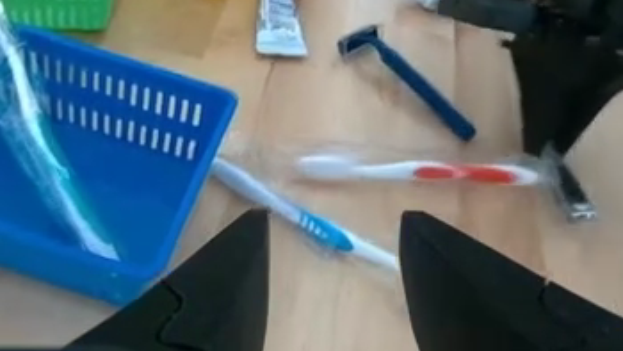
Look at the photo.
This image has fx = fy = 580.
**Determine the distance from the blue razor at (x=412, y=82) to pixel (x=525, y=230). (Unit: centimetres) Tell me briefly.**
roughly 12.4 cm

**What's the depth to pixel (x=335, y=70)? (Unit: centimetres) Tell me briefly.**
41.0 cm, roughly.

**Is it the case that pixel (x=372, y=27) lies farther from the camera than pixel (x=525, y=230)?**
Yes

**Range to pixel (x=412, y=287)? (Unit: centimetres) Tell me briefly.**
9.9 cm from the camera.

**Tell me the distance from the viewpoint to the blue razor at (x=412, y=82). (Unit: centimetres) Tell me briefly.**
Maybe 40.5 cm.

